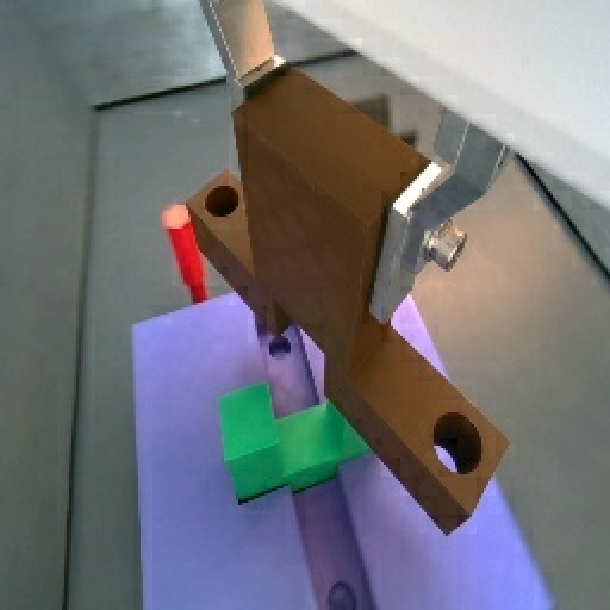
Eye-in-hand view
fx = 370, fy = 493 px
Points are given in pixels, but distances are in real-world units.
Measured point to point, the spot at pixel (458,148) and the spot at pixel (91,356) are 364 millimeters apart.
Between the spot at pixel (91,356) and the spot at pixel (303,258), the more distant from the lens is the spot at pixel (91,356).
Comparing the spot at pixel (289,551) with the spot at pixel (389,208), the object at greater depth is the spot at pixel (289,551).
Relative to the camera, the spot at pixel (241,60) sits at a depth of 141 millimeters.
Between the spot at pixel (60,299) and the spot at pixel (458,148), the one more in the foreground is the spot at pixel (458,148).
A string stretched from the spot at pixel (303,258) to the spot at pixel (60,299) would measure 315 millimeters.
